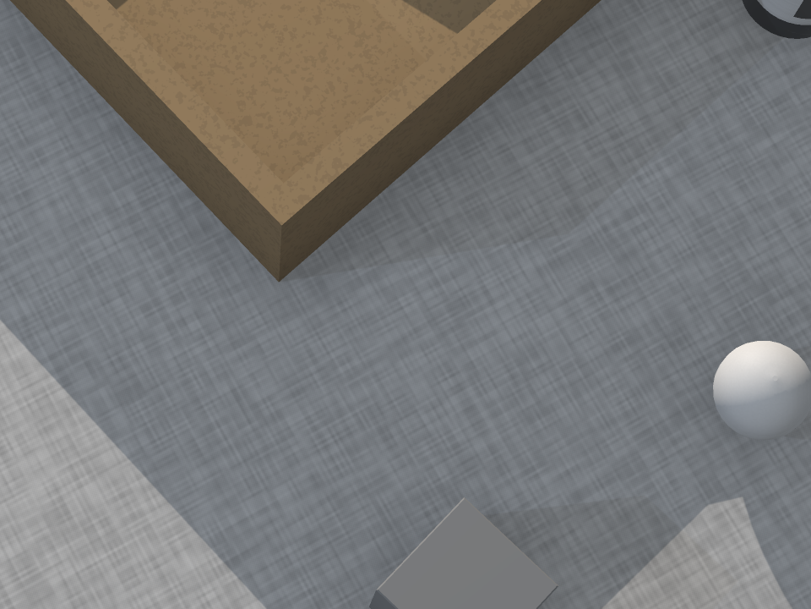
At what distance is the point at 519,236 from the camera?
0.859 meters

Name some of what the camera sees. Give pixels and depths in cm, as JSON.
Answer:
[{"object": "ball", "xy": [763, 390], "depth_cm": 80.8}]

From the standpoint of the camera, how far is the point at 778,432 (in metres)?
0.817

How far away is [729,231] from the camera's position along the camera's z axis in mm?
867

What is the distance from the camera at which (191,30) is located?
870mm

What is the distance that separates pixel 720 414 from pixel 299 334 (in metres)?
0.173

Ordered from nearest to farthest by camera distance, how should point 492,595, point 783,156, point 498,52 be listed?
point 492,595, point 498,52, point 783,156

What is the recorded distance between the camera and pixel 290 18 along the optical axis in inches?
34.46

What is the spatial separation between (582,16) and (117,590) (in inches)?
12.32

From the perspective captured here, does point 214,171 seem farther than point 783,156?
No

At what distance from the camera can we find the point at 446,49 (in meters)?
0.799

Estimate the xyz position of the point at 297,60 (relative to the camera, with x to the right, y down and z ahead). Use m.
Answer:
(-0.045, -0.103, 0.870)

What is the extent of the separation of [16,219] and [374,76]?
16.1 centimetres

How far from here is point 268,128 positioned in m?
0.861

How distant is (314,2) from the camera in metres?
0.878

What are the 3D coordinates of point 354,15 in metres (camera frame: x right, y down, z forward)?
(-0.022, -0.123, 0.878)

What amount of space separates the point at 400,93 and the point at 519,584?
0.192 metres

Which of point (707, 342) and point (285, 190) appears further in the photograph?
point (707, 342)
